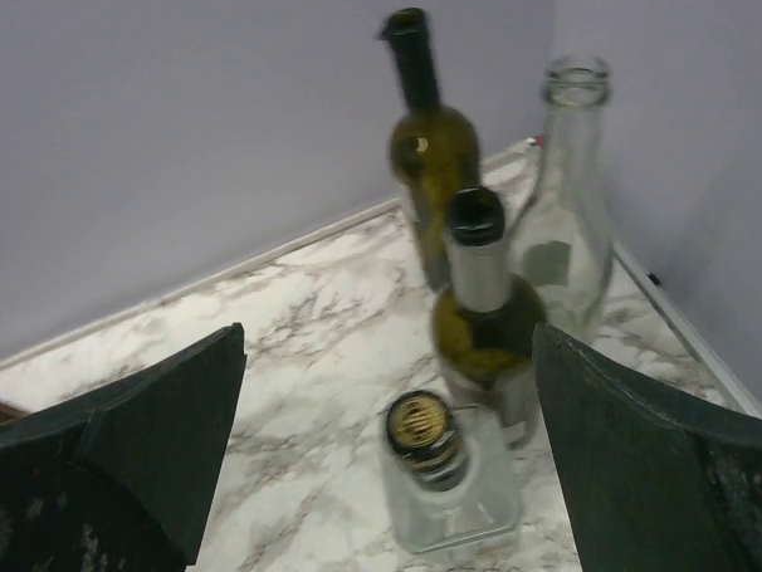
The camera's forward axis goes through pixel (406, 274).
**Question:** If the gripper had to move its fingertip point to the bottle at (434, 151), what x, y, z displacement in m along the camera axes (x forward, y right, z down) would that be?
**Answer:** [0.220, 0.027, -0.111]

